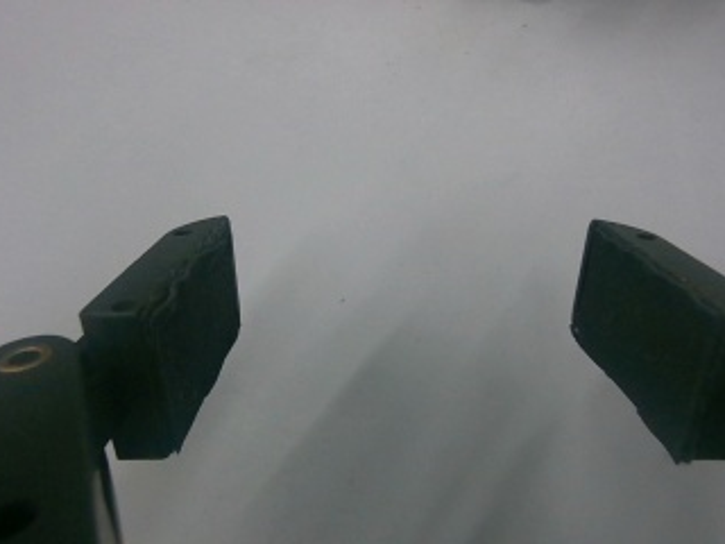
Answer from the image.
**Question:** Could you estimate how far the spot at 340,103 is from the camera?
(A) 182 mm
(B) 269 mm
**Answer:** A

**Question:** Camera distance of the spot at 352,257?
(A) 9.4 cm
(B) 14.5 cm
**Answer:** B

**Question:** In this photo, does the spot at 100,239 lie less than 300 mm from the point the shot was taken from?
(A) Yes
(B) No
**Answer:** A

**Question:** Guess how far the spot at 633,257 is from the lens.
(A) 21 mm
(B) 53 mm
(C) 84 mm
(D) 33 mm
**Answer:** C

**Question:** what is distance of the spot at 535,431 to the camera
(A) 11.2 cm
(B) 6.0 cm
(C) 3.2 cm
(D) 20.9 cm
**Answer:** A

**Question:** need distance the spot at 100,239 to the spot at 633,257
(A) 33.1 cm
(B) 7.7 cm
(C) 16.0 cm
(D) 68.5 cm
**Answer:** C

